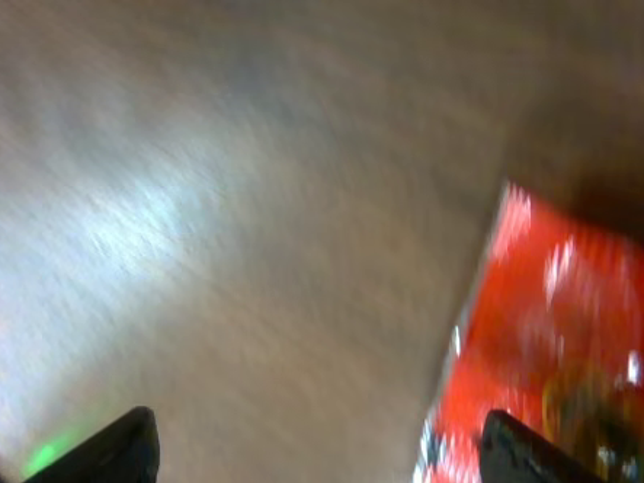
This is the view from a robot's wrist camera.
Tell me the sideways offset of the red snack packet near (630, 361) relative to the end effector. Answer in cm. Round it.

6 cm right

